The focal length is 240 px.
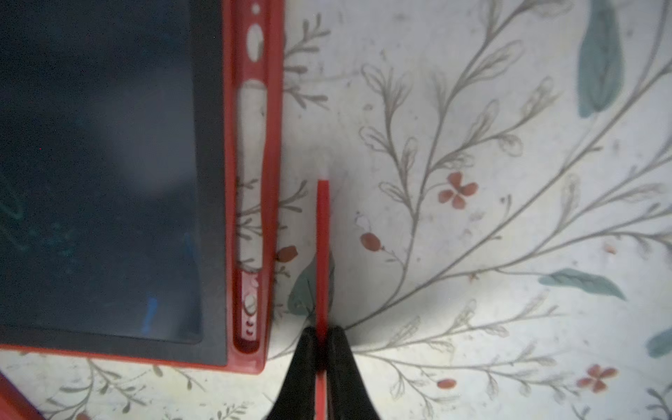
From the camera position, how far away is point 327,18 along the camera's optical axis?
6.7cm

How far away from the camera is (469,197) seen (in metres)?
0.080

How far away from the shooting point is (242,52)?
69 mm

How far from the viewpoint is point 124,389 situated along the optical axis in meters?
0.105

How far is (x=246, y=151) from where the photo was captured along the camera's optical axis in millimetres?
77

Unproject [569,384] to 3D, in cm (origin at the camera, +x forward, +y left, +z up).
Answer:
(10.0, -10.4, -7.1)

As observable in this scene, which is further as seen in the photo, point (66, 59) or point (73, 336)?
point (73, 336)

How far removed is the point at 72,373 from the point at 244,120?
13.0 centimetres

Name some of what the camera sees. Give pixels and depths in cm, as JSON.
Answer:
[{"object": "dark writing tablet", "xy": [109, 163], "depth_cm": 7.6}, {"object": "thin red stylus", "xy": [323, 254], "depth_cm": 8.4}]

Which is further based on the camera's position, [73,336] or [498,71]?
[73,336]

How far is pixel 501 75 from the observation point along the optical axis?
70 millimetres

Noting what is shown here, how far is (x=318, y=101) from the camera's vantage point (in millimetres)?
73

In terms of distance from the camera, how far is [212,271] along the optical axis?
0.086 m

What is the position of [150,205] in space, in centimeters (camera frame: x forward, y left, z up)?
(8.0, 6.0, 0.0)

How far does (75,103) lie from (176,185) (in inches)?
1.40

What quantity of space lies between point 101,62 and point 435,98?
99 millimetres
